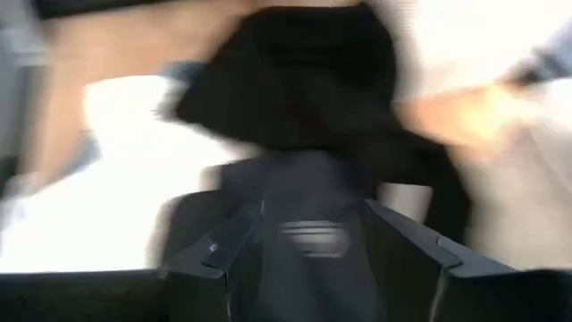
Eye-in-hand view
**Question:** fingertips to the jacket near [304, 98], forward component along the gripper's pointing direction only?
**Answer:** about 0.188 m

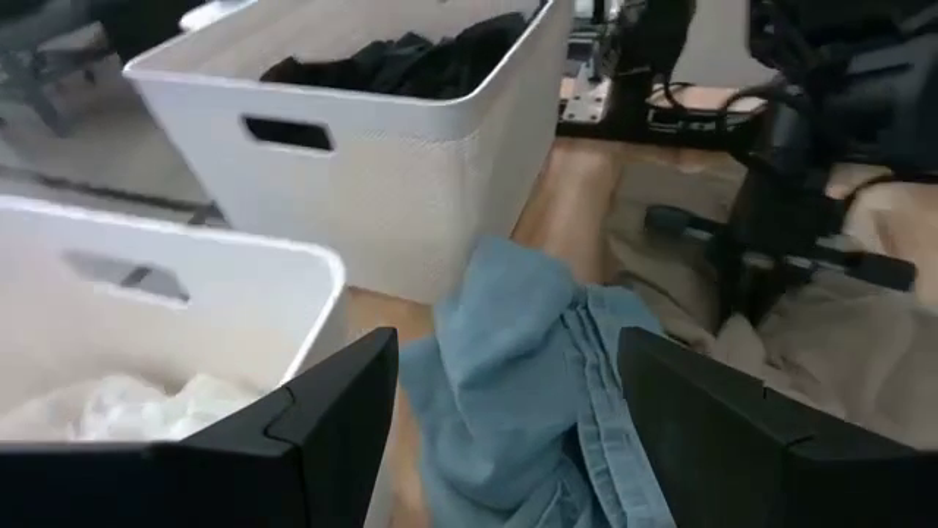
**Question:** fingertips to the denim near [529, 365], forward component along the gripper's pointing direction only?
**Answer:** about 0.193 m

